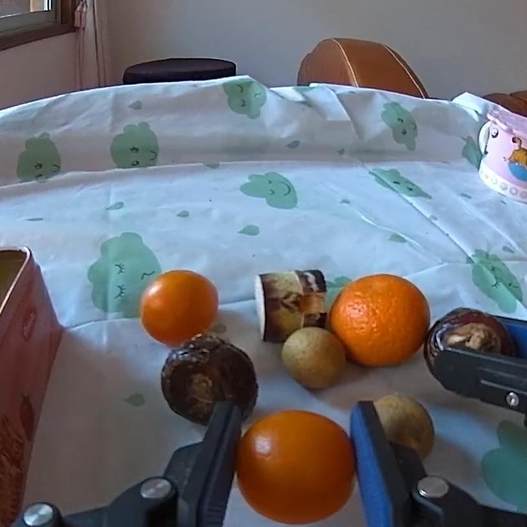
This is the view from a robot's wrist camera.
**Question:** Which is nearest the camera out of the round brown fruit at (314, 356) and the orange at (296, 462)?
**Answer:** the orange

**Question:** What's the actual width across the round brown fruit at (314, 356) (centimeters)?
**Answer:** approximately 2.7cm

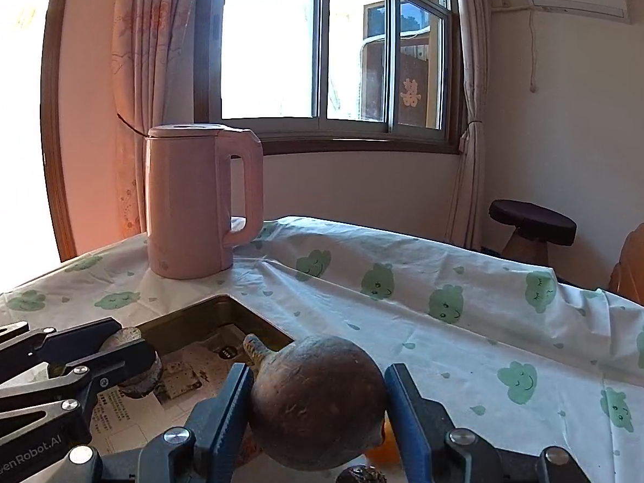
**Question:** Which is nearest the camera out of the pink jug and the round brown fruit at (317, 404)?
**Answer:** the round brown fruit

